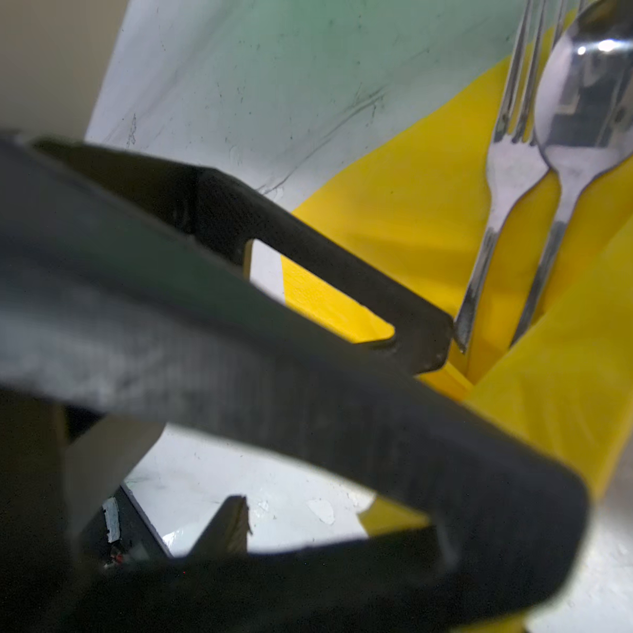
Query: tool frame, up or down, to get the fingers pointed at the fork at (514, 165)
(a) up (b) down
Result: (a)
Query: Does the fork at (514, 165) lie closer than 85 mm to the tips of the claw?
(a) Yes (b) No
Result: (b)
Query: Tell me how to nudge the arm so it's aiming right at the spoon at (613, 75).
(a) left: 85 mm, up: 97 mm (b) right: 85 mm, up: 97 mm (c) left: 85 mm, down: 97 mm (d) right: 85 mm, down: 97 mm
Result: (b)
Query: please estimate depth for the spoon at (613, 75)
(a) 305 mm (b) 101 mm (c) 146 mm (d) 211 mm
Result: (b)
